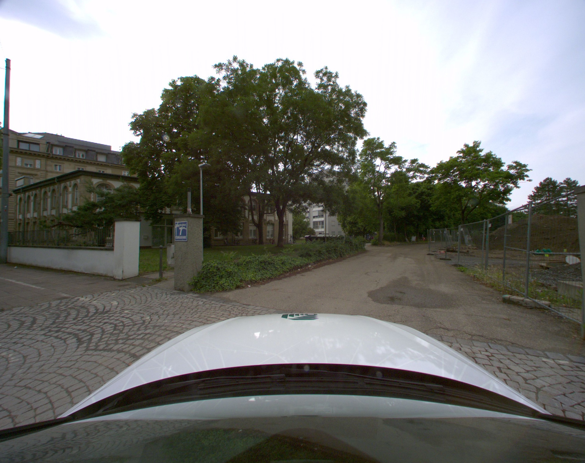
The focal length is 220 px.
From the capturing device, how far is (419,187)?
38.0 m

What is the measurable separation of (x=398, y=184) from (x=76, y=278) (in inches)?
1131

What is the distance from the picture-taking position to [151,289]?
5992mm

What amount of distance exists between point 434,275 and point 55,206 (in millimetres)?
36594

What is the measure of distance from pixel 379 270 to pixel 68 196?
3157 cm

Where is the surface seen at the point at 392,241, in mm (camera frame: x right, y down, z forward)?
(13958, 1677, 31935)

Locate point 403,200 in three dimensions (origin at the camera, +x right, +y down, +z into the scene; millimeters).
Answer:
(14429, -4003, 29592)

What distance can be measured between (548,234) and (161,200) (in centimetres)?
2108

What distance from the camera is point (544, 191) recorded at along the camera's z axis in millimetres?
61775

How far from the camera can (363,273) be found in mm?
8125

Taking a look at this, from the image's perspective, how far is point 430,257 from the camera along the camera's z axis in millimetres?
15355

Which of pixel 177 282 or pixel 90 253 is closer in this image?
pixel 177 282

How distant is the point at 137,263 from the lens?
725 cm

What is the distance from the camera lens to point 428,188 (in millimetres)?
36829

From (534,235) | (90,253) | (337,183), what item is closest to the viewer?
(534,235)

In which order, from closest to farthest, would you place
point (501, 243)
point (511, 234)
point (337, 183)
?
point (511, 234) → point (501, 243) → point (337, 183)

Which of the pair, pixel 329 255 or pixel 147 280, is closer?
pixel 147 280

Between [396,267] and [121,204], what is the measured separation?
814 inches

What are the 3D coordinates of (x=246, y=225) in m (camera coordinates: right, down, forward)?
(-7.24, -0.70, 31.80)

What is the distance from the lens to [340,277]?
7398mm

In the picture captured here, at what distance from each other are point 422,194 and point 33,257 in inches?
1674

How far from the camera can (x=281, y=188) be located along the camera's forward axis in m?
12.1

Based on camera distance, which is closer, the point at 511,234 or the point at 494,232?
the point at 511,234
